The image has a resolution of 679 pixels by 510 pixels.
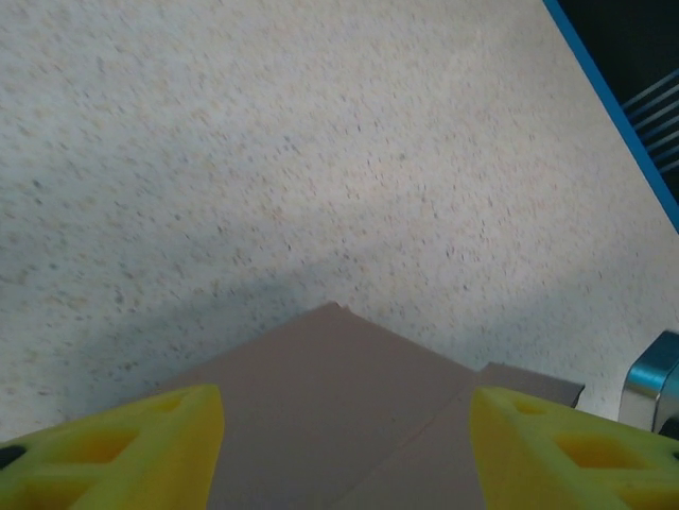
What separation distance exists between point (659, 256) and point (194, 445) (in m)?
0.596

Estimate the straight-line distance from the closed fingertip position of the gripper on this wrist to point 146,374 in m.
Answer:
0.179

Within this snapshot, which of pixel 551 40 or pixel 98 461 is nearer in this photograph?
pixel 98 461

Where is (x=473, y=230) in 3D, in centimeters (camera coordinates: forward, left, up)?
(38.0, -12.4, 2.2)

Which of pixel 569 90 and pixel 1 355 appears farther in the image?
pixel 569 90

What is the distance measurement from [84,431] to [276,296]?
0.209 m

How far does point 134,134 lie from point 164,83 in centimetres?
5.1

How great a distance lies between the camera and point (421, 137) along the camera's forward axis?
1.299 ft

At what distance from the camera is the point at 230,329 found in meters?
0.259

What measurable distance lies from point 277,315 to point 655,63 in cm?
65.0

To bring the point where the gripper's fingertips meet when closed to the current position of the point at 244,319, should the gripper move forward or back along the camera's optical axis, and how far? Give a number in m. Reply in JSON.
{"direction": "forward", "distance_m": 0.172}

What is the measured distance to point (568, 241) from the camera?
43.4cm

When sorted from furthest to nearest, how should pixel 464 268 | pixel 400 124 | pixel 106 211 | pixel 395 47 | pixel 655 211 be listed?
pixel 655 211 → pixel 395 47 → pixel 400 124 → pixel 464 268 → pixel 106 211

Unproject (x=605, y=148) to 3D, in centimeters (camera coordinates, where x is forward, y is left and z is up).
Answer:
(53.9, -35.0, 14.0)

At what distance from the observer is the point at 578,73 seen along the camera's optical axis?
0.582 m

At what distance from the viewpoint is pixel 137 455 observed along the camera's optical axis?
62 millimetres

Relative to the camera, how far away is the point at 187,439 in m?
0.075

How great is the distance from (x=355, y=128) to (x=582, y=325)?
288 mm

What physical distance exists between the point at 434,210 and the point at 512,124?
0.611ft

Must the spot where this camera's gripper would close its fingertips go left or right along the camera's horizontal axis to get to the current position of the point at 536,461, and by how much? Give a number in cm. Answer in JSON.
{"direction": "right", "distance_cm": 2.9}

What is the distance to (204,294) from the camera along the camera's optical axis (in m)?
0.260

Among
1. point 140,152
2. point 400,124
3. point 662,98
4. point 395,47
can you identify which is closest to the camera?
point 140,152

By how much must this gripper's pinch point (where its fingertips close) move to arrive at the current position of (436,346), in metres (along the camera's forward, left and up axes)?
(0.225, -0.074, -0.037)

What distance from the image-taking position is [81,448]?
0.223 ft

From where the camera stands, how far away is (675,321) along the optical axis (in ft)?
1.525

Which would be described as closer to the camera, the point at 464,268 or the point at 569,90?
the point at 464,268

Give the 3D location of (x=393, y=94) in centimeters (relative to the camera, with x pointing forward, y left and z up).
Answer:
(40.1, -5.2, 15.6)
